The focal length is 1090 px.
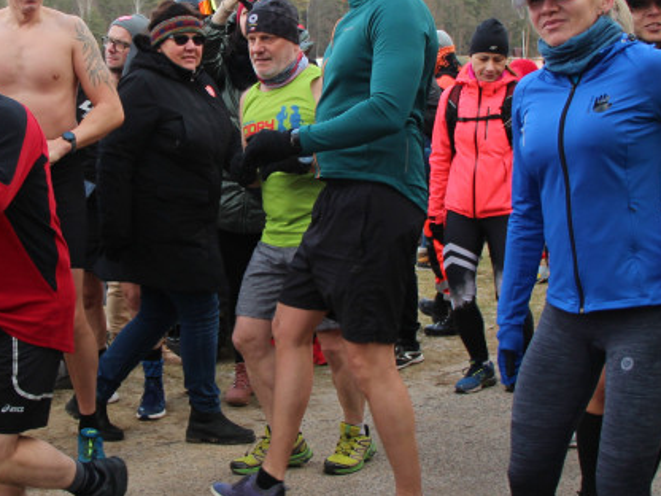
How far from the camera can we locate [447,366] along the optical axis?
7.33 m

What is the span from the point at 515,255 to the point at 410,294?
5.46 feet

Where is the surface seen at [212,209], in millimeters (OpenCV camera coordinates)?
(-605, -199, 5535)

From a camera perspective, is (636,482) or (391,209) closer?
(636,482)

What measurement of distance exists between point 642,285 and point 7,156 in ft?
6.48

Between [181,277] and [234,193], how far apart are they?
109 centimetres

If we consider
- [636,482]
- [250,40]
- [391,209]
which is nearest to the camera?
[636,482]

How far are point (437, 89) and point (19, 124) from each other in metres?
6.70

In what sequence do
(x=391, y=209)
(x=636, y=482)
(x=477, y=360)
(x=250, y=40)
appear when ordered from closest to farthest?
(x=636, y=482) < (x=391, y=209) < (x=250, y=40) < (x=477, y=360)

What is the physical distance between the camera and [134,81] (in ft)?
17.9

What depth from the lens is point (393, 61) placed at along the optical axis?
396 centimetres

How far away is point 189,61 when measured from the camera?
5457mm

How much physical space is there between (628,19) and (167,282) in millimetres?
2577

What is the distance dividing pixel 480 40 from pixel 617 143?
11.9 feet

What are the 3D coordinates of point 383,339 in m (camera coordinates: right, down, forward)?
(0.19, 0.33, 4.06)

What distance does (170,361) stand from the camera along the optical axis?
7593mm

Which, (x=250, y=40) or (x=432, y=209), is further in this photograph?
(x=432, y=209)

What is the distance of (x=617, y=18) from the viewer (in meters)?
3.59

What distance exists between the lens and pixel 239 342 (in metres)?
4.85

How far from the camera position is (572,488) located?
489 centimetres

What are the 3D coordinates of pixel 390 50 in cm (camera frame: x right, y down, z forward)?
(21, -71, 397)

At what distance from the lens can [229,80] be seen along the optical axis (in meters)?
6.76

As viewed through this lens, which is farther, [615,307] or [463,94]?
[463,94]
